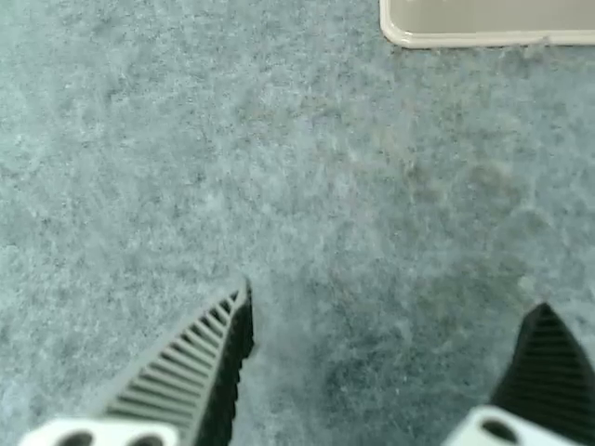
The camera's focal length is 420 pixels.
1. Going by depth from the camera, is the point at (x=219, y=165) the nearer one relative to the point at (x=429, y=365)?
No
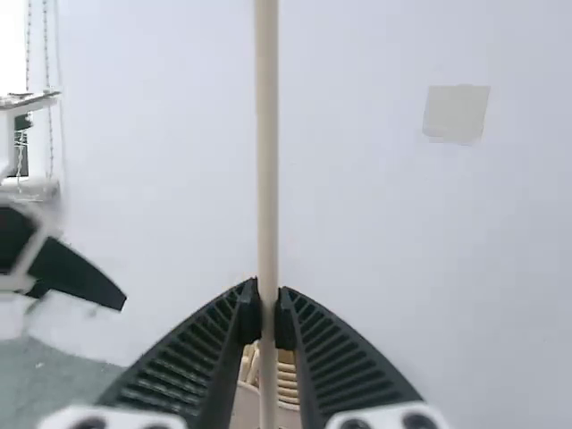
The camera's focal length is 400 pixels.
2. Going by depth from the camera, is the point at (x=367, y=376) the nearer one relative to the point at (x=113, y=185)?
Yes
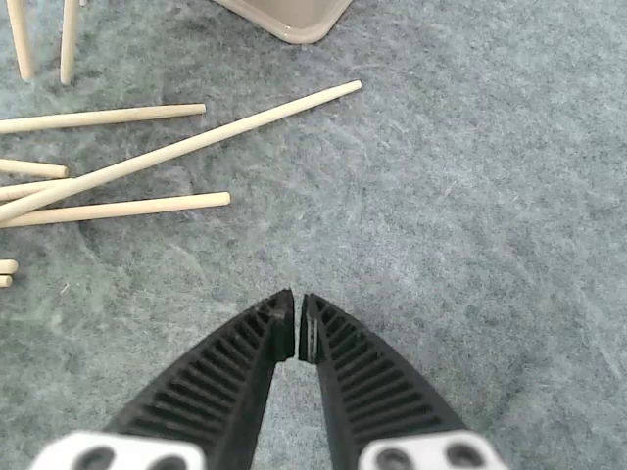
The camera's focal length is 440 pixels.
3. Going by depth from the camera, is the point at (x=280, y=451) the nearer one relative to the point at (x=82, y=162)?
Yes
